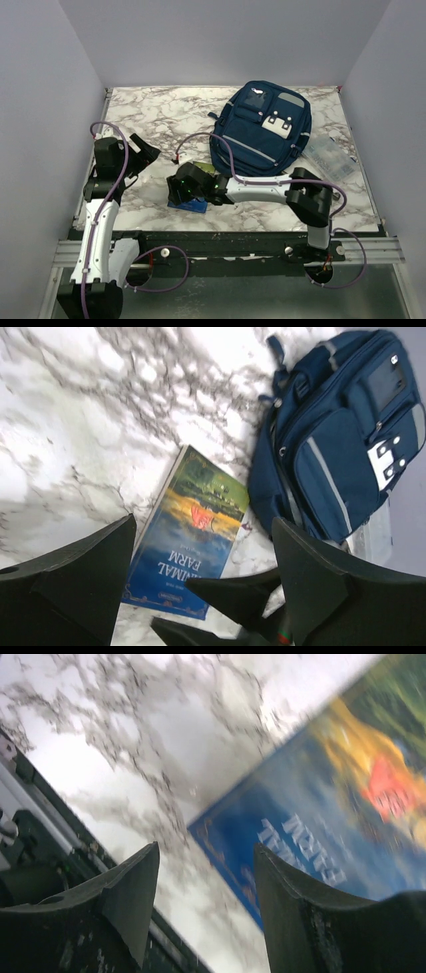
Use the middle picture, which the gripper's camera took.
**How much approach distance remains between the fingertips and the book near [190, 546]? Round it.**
roughly 3 inches

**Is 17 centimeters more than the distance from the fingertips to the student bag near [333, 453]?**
no

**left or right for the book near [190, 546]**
left

